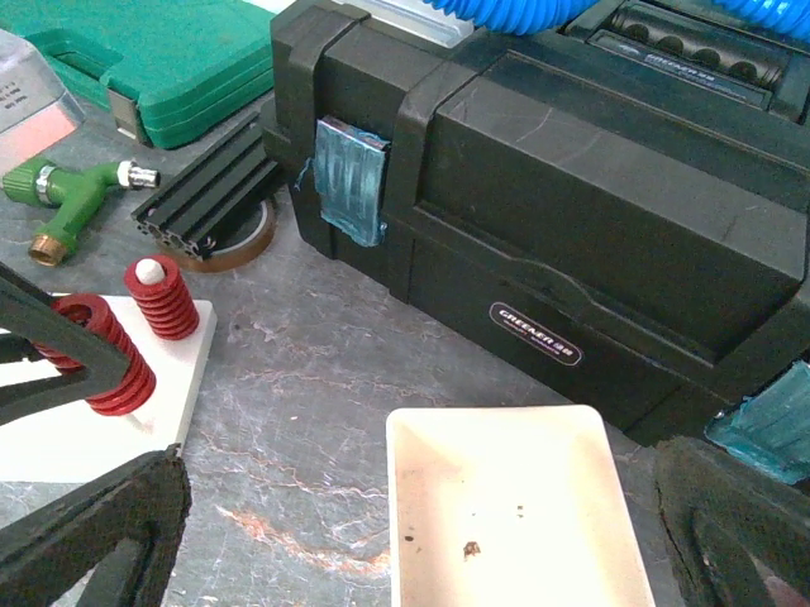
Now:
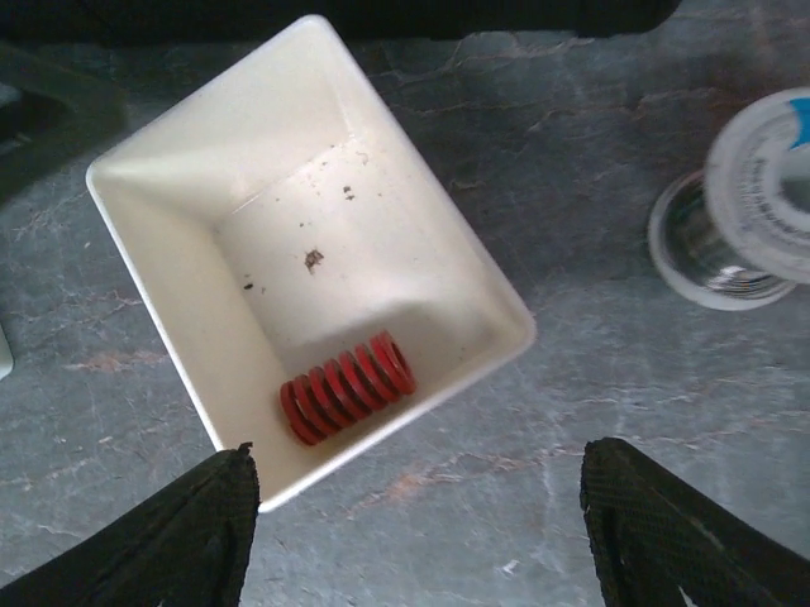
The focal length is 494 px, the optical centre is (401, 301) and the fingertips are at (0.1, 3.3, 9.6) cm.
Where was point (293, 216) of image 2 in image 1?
[469, 502]
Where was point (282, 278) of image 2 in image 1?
[439, 549]
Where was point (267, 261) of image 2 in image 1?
[434, 527]
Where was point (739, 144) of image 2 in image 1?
out of view
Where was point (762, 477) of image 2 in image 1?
out of view
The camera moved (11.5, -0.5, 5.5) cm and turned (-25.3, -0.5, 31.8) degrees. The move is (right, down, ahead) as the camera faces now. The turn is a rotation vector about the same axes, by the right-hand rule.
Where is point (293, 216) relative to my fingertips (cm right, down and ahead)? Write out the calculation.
Same point in image 1: (469, 502)
Lens distortion: small
Without the rotation = (469, 502) rotated by (25.3, 0.5, -31.8) degrees = (502, 222)
Parallax in x = 502 − 293 = 209 px
Pixels from centre = 502 − 401 = 101 px
Depth = (focal length × move right − pixels from centre × move ahead) / parallax = (494 × 11.5 − 101 × 5.5) / 209 = (5681 − 555.5) / 209 = 5125.5 / 209 = 24.5 cm
Right of the camera = (x − centre x) × depth / focal length = (293 − 401) × 24.5 / 494 = -5.4 cm
Down from the camera = (y − centre y) × depth / focal length = (216 − 301) × 24.5 / 494 = -4.2 cm
Offset = (right, down, depth) − fingertips = (-5.4, -4.2, 24.5) − (0.1, 3.3, 9.6) = (-5.5, -7.5, 14.9) cm
Would closing now pinch that exact spot? no
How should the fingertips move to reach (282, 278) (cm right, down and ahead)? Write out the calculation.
Same point in image 1: (439, 549)
Lens distortion: small
Without the rotation = (439, 549) rotated by (25.3, 0.5, -31.8) degrees = (497, 271)
Parallax in x = 497 − 282 = 215 px
Pixels from centre = 497 − 401 = 96 px
Depth = (focal length × move right − pixels from centre × move ahead) / parallax = (494 × 11.5 − 96 × 5.5) / 215 = (5681 − 528) / 215 = 5153 / 215 = 24.0 cm
Right of the camera = (x − centre x) × depth / focal length = (282 − 401) × 24.0 / 494 = -5.8 cm
Down from the camera = (y − centre y) × depth / focal length = (278 − 301) × 24.0 / 494 = -1.1 cm
Offset = (right, down, depth) − fingertips = (-5.8, -1.1, 24.0) − (0.1, 3.3, 9.6) = (-5.9, -4.4, 14.4) cm
Would closing now pinch that exact spot? no
